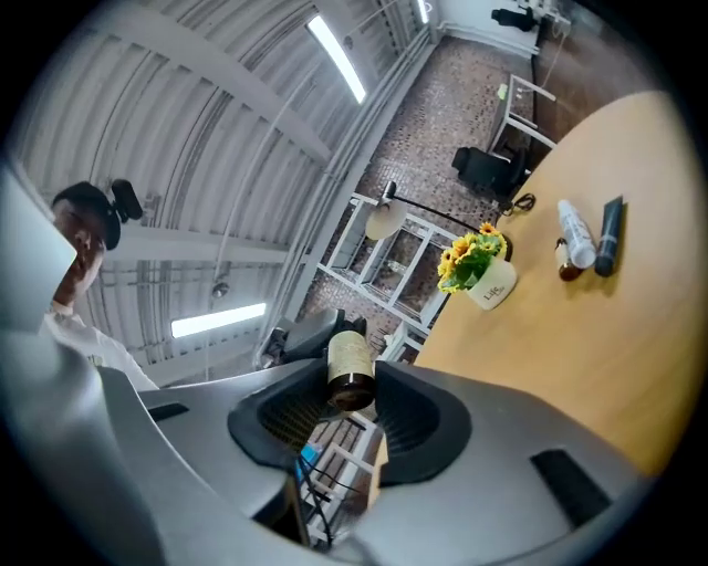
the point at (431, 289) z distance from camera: 218 centimetres
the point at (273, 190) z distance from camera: 203 centimetres
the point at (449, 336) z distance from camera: 51 centimetres
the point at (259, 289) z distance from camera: 270 centimetres
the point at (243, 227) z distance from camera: 194 centimetres
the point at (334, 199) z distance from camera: 269 centimetres
